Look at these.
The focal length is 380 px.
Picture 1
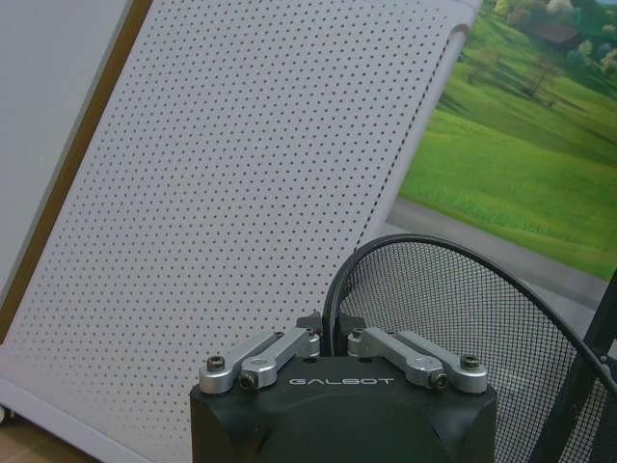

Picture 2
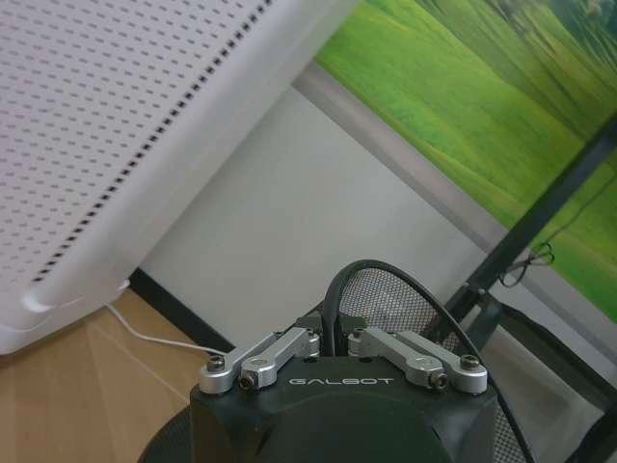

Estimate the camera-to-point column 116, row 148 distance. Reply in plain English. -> Maybe 46.9 cm.
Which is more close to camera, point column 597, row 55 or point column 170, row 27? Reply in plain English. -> Point column 170, row 27 sits closer.
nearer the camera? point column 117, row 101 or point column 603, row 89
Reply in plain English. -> Point column 117, row 101 is closest.
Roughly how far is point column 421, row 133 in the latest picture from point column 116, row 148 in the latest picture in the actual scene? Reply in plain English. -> Roughly 75.9 cm.
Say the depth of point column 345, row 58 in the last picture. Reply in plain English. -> Close to 97.1 cm.
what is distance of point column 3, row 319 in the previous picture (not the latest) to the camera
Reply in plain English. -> 76.7 cm, roughly.
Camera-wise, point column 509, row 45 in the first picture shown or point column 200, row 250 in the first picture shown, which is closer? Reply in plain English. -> Going with point column 200, row 250 in the first picture shown.
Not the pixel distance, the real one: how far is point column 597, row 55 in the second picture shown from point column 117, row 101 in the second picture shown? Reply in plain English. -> That's roughly 115.2 cm.
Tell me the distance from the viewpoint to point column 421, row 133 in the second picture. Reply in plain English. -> Estimated at 98.7 cm.
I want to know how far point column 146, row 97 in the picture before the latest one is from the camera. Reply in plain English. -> It's 75.2 cm away.
